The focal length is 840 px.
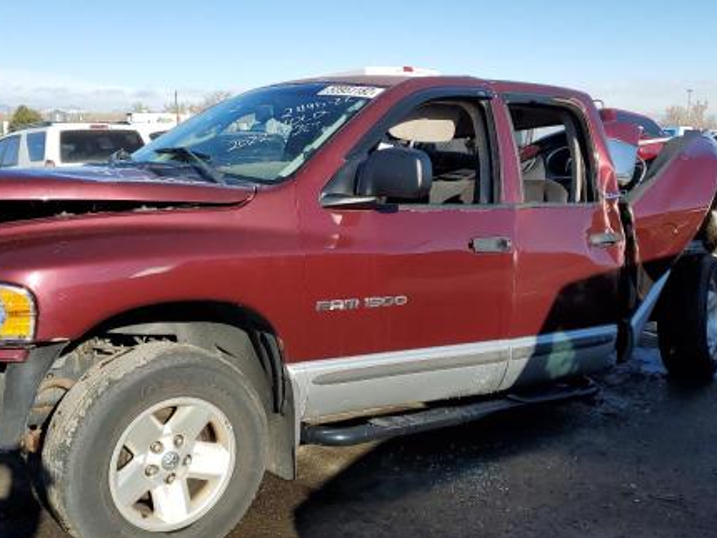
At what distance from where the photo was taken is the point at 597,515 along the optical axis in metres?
3.70

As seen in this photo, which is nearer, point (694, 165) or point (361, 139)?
point (361, 139)

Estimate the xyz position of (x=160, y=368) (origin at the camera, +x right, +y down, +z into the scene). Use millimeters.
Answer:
(-718, 363, 3004)

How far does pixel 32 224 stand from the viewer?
9.46 feet

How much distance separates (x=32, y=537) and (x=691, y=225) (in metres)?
4.18

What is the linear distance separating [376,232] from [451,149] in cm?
161

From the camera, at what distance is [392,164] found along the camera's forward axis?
3.37 meters

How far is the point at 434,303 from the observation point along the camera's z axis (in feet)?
12.4

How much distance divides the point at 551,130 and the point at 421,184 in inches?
91.3

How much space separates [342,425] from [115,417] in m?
1.15

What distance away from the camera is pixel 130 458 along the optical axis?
3.06 metres

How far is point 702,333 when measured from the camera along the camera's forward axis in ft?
18.5

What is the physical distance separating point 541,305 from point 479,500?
1.03 meters

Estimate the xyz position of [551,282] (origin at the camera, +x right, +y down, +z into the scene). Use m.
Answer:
(0.97, 0.07, 4.27)

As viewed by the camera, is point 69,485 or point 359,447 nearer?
point 69,485

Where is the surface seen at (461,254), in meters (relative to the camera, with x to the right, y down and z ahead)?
(0.47, -0.07, 3.84)

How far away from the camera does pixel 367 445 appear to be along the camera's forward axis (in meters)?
4.48

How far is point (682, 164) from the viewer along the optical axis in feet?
17.7

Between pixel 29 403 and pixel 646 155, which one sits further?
pixel 646 155

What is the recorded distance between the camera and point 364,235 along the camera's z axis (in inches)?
139

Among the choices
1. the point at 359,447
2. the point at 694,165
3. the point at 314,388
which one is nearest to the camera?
the point at 314,388

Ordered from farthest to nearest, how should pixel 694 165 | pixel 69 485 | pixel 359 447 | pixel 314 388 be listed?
pixel 694 165
pixel 359 447
pixel 314 388
pixel 69 485

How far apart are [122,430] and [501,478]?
1961 mm
